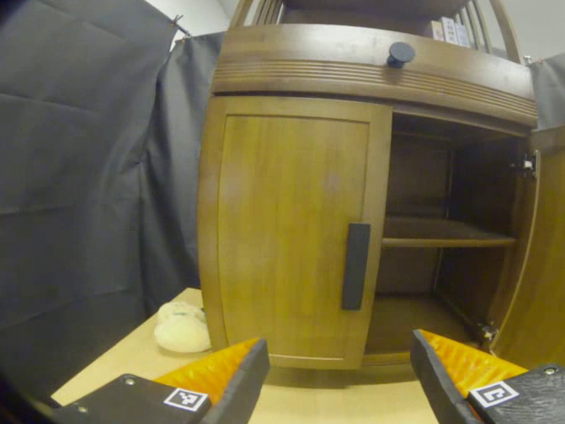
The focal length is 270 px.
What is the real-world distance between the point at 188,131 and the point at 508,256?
4.554ft

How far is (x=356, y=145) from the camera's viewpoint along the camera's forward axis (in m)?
0.37

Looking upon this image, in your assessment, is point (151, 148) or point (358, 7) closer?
point (358, 7)

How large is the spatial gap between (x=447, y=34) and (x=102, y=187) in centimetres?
147.4

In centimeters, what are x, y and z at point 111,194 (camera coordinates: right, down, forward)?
(-82.9, -8.3, 110.5)

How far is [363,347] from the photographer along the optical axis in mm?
412

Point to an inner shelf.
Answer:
[443, 233]

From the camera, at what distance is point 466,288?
53.5 cm

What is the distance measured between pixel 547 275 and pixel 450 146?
528 millimetres

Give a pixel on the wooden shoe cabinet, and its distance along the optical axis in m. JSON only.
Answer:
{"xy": [371, 75], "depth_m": 0.344}

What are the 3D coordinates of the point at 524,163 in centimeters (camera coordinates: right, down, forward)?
(42.9, -9.6, 33.2)

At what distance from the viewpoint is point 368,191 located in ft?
1.22

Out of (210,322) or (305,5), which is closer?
(210,322)

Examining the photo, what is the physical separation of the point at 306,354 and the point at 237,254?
0.25 metres

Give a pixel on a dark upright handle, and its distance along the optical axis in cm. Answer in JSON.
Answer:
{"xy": [355, 266], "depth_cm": 36.4}

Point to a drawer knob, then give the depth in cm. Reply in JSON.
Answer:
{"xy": [400, 54], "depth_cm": 29.9}

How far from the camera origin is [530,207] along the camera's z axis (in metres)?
0.33

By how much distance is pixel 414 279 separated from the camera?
0.76m

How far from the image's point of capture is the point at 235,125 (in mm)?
379

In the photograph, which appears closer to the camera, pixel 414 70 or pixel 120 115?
pixel 414 70

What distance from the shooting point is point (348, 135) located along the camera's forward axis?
36.5cm
